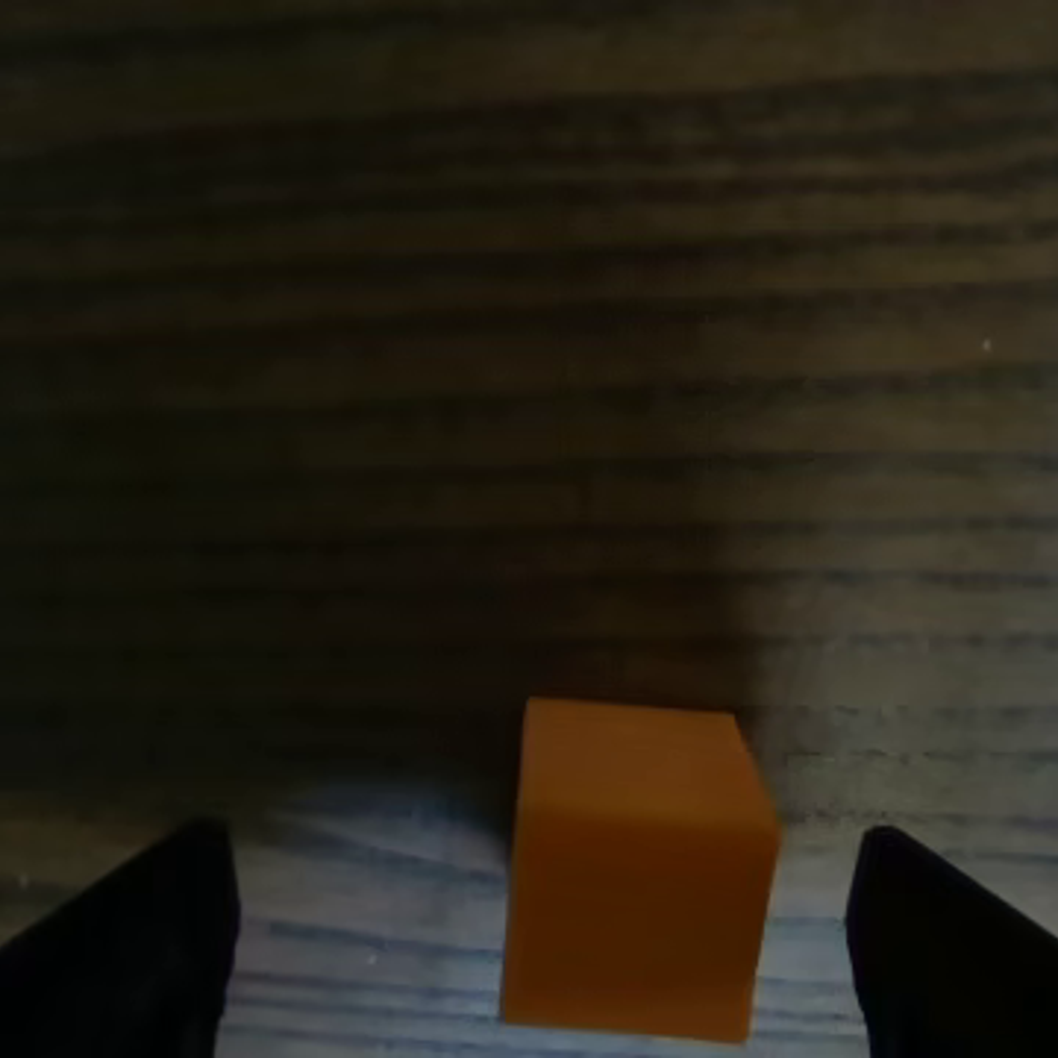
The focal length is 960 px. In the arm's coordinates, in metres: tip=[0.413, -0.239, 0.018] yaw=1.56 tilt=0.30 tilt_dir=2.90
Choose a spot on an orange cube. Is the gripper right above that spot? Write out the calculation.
Orange cube: at (633, 871)
Where the gripper would land: (533, 884)
Error right in the image ≈ 0.009 m
Error up in the image ≈ 0.003 m
Image right, in the arm's axes = (cos(yaw), sin(yaw)) = (cos(1.56), sin(1.56)) = (0.011, 1.000)
Image up, in the arm's axes = (-sin(yaw), cos(yaw)) = (-1.000, 0.011)
Move = error right * image right + error up * image up = 0.009 * (0.011, 1.000) + 0.003 * (-1.000, 0.011) = (-0.003, 0.009) m
New position = tip + move = (0.413, -0.239) + (-0.003, 0.009) = (0.410, -0.230) m
Distance to move = sqrt((-0.003)^2 + 0.009^2) = 0.009 m
Lined up (within 0.02 m)? 0.009 < 0.02, so yes
